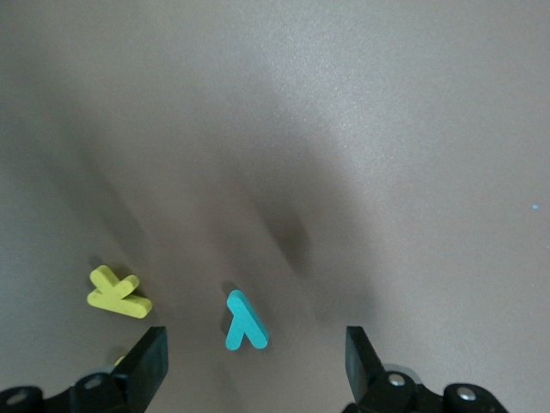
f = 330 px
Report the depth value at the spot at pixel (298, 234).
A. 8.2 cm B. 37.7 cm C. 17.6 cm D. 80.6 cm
C. 17.6 cm
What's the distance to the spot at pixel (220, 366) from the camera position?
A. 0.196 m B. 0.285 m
A. 0.196 m
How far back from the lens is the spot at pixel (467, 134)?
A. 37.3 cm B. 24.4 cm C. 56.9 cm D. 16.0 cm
D. 16.0 cm
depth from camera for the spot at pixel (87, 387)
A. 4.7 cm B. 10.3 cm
B. 10.3 cm
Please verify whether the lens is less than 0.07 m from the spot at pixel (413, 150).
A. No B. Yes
A. No
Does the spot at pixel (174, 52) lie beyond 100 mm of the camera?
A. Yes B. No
A. Yes
